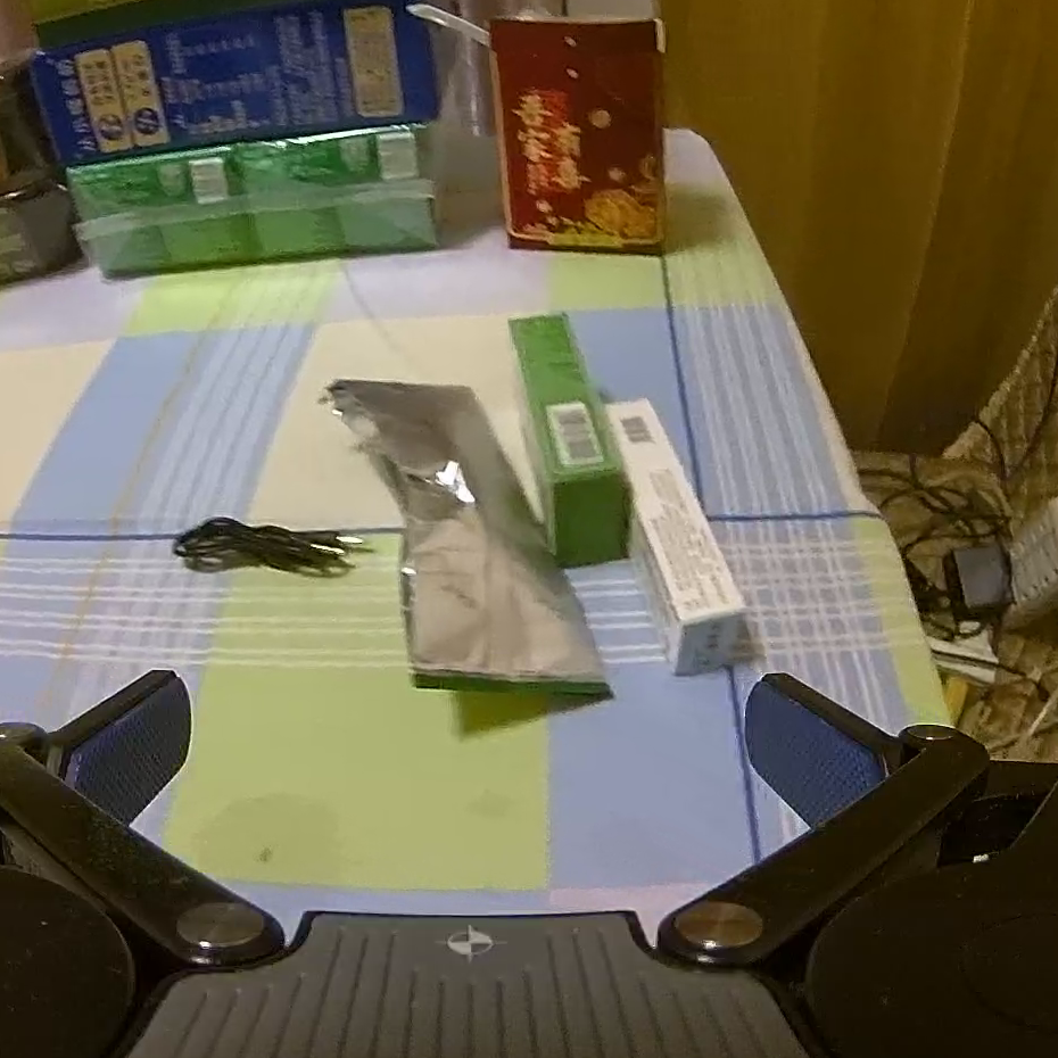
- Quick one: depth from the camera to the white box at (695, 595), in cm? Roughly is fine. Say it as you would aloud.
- Thirty-one centimetres.
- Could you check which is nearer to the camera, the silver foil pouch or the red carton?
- The silver foil pouch.
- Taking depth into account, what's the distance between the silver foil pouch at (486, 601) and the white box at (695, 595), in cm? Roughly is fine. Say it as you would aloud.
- Eight centimetres.
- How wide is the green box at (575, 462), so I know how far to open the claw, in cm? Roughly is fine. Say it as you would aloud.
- Three centimetres.
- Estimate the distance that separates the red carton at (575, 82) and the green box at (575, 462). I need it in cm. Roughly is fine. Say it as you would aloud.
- Twenty-five centimetres.
